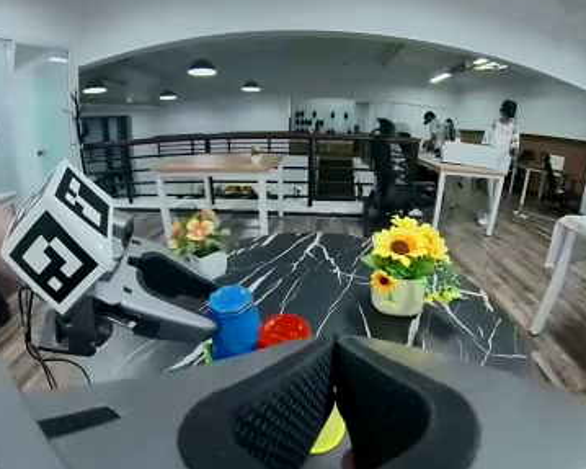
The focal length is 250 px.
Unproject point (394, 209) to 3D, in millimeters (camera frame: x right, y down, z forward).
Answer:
(1011, -240, 2312)

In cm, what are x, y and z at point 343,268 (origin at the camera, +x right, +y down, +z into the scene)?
(12.4, 8.7, 60.1)

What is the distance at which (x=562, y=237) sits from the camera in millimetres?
831

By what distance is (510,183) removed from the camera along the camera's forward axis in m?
3.86

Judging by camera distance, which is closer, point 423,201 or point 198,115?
point 423,201

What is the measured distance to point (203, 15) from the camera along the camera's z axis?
2270mm

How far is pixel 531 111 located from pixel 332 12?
4.55 meters

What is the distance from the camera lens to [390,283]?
0.34 metres

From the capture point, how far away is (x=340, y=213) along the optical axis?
3043 mm

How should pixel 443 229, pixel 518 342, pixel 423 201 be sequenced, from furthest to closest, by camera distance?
pixel 443 229 > pixel 423 201 > pixel 518 342

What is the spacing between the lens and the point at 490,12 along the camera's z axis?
1.75m

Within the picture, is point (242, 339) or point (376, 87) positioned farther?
point (376, 87)

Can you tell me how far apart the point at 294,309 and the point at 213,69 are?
4.85 m

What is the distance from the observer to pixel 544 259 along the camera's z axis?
1.77 m

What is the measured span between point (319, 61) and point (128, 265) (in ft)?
17.23

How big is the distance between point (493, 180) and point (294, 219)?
2.48 meters

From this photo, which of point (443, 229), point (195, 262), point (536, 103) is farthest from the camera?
point (536, 103)

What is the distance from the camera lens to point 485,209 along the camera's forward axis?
2550 mm

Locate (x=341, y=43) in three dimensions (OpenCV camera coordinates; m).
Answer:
(0.843, -3.771, 3.973)

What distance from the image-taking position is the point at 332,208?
3.17m

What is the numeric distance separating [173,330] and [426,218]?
3110 millimetres

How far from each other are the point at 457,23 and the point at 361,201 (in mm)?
2702

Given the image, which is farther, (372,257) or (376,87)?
(376,87)
